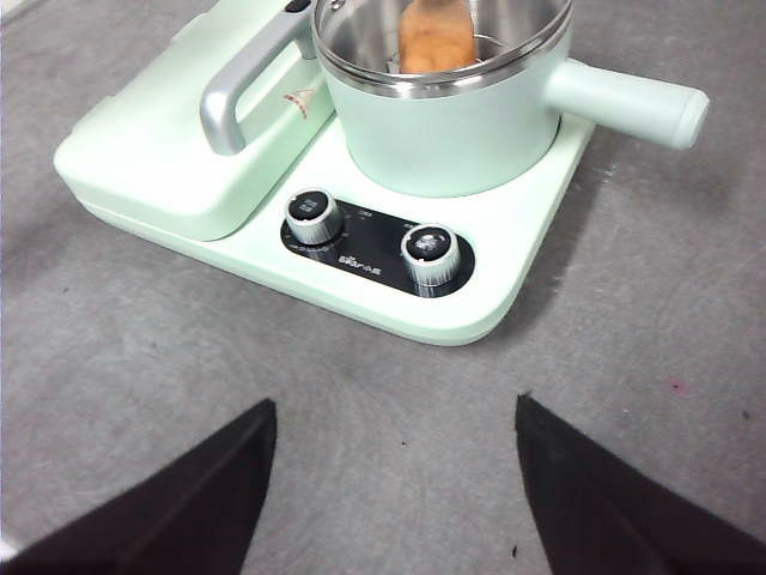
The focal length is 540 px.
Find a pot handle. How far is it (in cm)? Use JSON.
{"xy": [655, 110], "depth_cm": 28.2}
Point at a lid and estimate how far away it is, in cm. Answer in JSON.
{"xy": [137, 158], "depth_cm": 37.7}
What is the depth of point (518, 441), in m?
0.115
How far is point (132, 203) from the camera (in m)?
0.368
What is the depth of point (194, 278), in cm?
42.5
